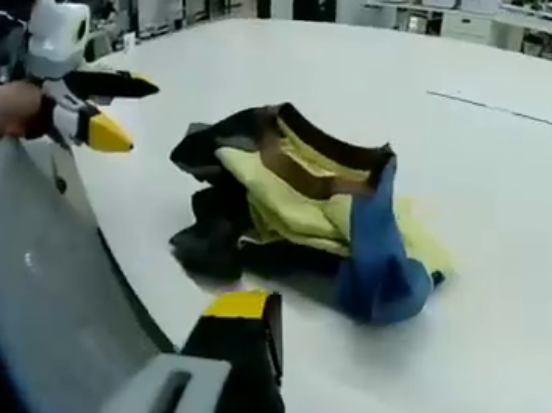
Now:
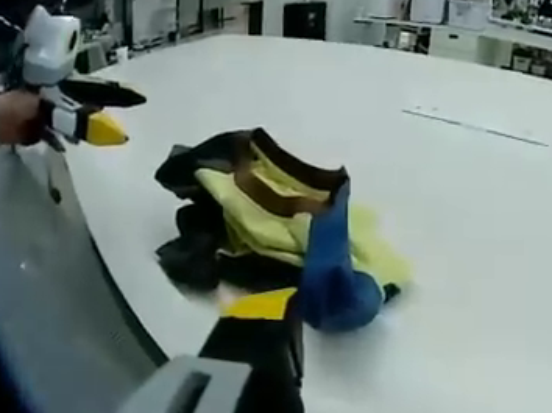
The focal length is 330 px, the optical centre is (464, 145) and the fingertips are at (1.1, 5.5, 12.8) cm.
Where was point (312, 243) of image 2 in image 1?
[355, 228]
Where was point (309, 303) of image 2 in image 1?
[354, 293]
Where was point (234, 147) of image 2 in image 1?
[258, 123]
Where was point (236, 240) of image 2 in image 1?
[262, 226]
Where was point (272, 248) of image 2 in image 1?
[305, 234]
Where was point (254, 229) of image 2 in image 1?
[286, 214]
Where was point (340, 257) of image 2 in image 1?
[391, 243]
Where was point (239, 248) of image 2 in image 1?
[266, 235]
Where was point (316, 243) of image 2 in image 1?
[359, 227]
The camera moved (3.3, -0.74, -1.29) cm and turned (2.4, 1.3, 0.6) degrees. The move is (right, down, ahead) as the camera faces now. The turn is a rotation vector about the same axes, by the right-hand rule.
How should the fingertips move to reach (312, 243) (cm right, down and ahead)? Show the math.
Match in image 1: (355, 228)
Lens distortion: too large to triangulate
Depth by eye ≈ 19.0 cm
Right of the camera ≈ -9.8 cm
Down from the camera ≈ 6.4 cm
Offset = (right, down, depth) − fingertips = (-9.8, 6.4, 19.0) − (1.1, 5.5, 12.8) = (-10.9, 0.9, 6.2) cm
Would closing now pinch that exact spot? no
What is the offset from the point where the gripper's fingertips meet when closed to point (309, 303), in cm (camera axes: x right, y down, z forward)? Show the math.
Match in image 1: (354, 293)
Lens distortion: too large to triangulate
Depth by eye ≈ 16.3 cm
Right of the camera ≈ -9.2 cm
Down from the camera ≈ 9.3 cm
Offset = (right, down, depth) − fingertips = (-9.2, 9.3, 16.3) − (1.1, 5.5, 12.8) = (-10.3, 3.8, 3.5) cm
Would closing now pinch that exact spot? no
